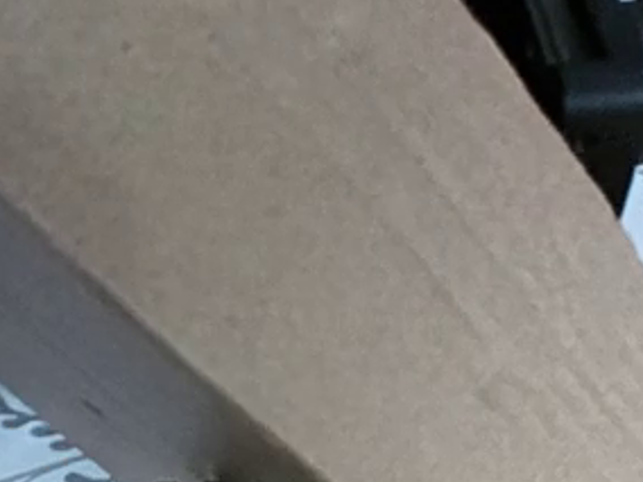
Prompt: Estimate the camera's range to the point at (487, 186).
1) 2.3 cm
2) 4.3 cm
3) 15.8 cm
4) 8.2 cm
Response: 4

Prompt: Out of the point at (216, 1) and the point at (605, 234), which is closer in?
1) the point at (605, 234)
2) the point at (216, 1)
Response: 2

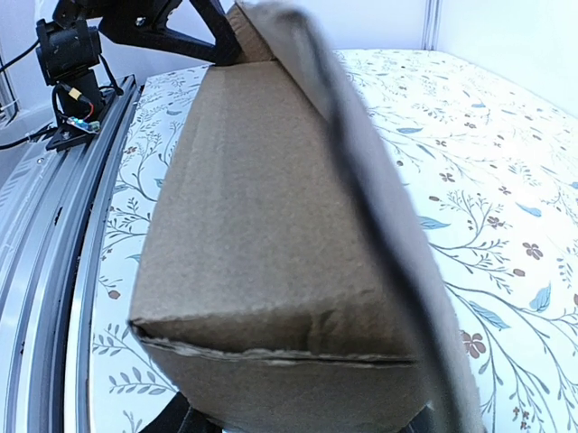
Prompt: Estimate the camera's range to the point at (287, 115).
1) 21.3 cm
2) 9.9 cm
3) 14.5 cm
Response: 2

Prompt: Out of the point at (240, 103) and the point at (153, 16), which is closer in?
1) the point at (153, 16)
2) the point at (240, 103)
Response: 2

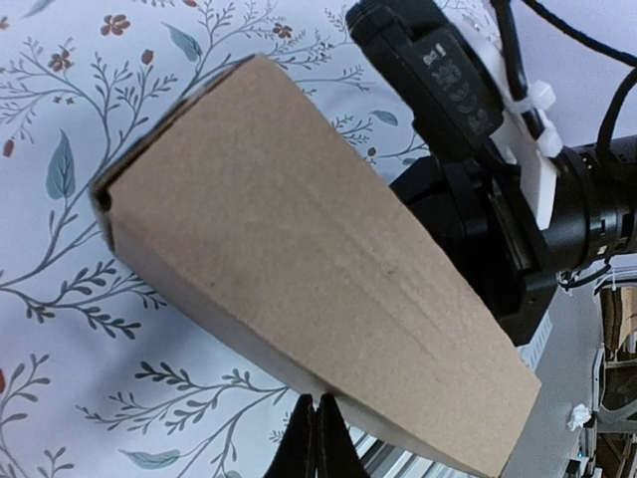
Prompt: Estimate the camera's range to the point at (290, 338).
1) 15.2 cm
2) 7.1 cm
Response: 2

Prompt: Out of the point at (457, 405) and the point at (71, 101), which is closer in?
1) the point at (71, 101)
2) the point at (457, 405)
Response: 2

